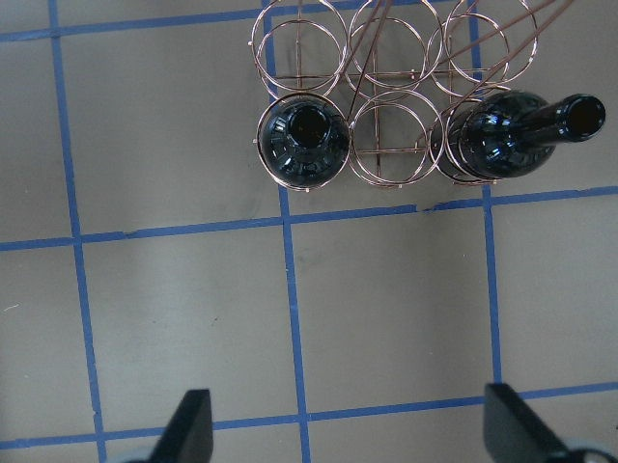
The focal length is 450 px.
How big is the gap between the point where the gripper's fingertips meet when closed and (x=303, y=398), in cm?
40.5

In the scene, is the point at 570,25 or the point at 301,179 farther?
the point at 570,25

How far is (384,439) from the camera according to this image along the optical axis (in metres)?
0.542

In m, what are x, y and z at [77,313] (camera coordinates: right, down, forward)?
(-0.280, 0.101, 0.526)

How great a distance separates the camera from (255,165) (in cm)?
52.0

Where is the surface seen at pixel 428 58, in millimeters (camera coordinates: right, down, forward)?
(130, -196, 513)

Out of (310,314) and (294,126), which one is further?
(310,314)

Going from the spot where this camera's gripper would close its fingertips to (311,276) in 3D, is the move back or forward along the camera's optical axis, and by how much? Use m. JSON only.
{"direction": "forward", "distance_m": 0.369}

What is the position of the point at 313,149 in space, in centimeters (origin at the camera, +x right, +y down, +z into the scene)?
(-0.1, -4.7, 26.6)

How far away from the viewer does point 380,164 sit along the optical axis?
52.3 centimetres

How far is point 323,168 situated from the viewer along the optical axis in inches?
13.81

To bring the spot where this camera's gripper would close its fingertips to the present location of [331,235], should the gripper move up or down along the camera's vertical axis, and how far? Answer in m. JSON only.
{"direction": "up", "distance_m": 0.051}

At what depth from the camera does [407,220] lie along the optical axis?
52.7 cm

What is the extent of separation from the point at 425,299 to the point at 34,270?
463mm

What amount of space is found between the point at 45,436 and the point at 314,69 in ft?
1.777

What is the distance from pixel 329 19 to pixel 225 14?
0.120 m

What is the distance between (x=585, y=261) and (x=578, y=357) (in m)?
0.117

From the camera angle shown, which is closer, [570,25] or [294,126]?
[294,126]

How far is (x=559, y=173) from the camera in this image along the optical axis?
52.7 centimetres

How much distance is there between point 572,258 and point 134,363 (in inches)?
21.16

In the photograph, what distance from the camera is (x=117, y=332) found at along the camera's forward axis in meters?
0.528

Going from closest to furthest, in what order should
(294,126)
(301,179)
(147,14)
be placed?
(294,126) < (301,179) < (147,14)

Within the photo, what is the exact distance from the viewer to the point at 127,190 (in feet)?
1.701

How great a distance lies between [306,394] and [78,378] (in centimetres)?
27.2

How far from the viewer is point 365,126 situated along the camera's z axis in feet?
1.705

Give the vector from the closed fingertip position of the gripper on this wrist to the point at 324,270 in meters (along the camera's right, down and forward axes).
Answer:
(0.001, -0.010, 0.369)

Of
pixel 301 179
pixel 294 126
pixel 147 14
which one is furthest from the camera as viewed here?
pixel 147 14
